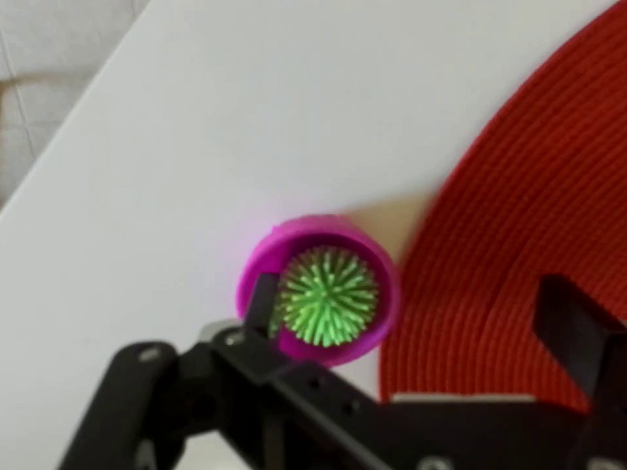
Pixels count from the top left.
sensor-to-green spiky ball near (328, 296) distance (mm) ... 173
the cup near (320, 225) to the green spiky ball near (328, 296) dist (mm) ... 26
the cup near (320, 225) z distance from camera (mm) ... 177
the surface at (34, 29) depth estimate (mm) ... 832
closer one (the surface at (35, 341), the surface at (563, 447)) ... surface at (563, 447)
the surface at (14, 437) distance from viewpoint (mm) ... 238
Euclidean the surface at (34, 29)–the surface at (35, 341) (mm) ... 815
the surface at (249, 149) camera range (mm) ... 187
